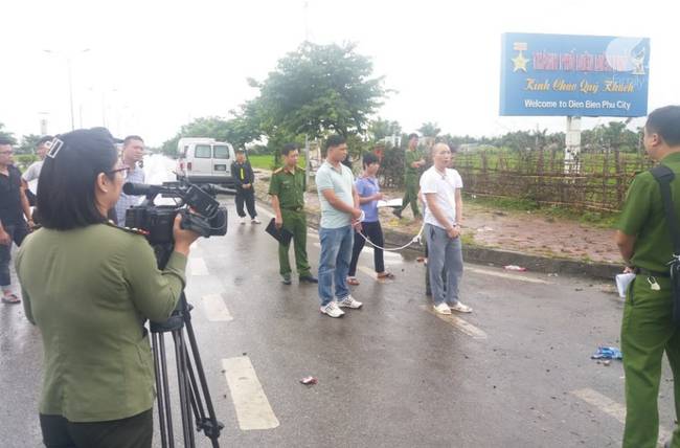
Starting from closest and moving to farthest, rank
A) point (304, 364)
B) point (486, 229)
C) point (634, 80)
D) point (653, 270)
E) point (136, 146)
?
point (653, 270) < point (304, 364) < point (136, 146) < point (486, 229) < point (634, 80)

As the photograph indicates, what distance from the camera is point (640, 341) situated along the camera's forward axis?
9.48 ft

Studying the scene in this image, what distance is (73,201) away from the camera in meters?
1.81

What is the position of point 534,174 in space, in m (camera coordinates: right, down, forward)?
(4.70, -1.20, 13.80)

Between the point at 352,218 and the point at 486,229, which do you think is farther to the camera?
the point at 486,229

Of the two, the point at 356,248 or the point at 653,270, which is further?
the point at 356,248

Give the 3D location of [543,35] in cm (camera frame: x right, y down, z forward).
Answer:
(535, -496, 1496)

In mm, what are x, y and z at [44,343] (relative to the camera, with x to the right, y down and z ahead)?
(-1015, 411, 1956)

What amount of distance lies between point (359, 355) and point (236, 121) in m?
32.3

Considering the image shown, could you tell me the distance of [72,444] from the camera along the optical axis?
6.47 feet

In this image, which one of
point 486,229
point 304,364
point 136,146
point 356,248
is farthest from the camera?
point 486,229

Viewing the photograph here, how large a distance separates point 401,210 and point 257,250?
4.15 meters

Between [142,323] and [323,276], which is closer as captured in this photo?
[142,323]

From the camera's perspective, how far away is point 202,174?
22.1m

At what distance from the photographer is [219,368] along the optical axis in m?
4.49

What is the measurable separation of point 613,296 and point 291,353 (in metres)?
4.25

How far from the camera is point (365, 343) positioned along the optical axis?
5.07 metres

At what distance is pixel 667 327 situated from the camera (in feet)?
9.43

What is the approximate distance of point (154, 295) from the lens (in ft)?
6.26

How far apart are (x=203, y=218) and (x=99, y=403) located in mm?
750

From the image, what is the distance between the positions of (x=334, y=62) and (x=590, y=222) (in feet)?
28.9

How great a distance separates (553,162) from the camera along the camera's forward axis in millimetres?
13406

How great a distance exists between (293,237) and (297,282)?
1.94ft
